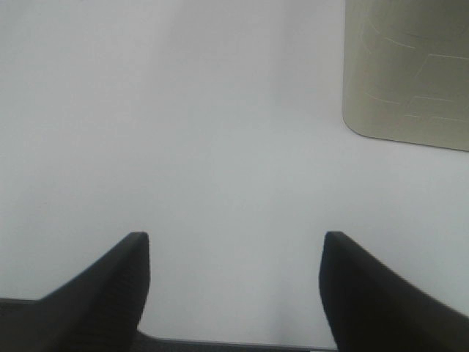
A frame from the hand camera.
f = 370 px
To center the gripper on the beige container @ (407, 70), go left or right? Right.
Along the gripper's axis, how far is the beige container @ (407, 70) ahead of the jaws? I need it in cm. 22.8 centimeters.
